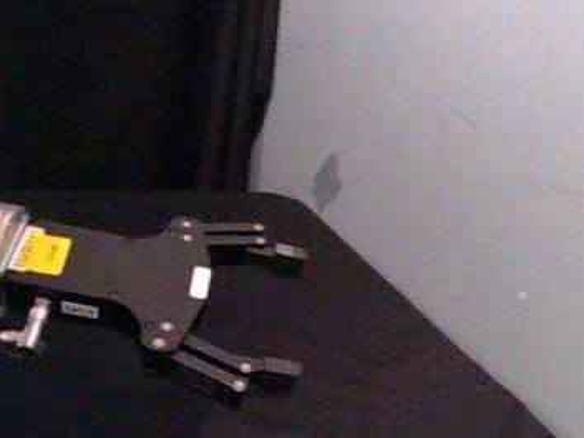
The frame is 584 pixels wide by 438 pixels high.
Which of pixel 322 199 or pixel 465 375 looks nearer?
pixel 465 375

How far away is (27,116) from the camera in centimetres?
86.5

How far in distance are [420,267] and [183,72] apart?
483mm

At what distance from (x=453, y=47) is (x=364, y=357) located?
28.1cm

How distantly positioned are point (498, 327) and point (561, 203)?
0.12m

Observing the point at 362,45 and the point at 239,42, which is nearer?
the point at 362,45

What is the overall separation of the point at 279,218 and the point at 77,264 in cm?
48.0

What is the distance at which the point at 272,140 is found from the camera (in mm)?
953

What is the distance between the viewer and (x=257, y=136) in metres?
1.00

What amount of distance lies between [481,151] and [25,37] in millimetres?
589

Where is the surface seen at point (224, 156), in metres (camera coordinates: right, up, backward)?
(-0.099, 0.091, -0.976)

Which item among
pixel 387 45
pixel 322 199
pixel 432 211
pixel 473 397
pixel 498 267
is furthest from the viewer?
pixel 322 199

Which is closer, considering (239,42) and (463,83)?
(463,83)

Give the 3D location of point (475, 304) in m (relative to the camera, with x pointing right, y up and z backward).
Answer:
(0.159, -0.075, -0.565)

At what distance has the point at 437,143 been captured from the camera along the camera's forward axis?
0.61 m

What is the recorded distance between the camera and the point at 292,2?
34.43 inches

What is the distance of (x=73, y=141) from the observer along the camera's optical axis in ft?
2.97

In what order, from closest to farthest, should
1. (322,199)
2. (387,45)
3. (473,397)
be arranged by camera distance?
(473,397)
(387,45)
(322,199)

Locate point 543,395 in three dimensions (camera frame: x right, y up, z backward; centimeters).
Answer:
(19.4, -13.7, -49.6)

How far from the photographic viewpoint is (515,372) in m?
0.52

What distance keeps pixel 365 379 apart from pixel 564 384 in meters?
0.15

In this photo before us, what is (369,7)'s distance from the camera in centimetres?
70.7

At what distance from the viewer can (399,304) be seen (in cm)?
62.8
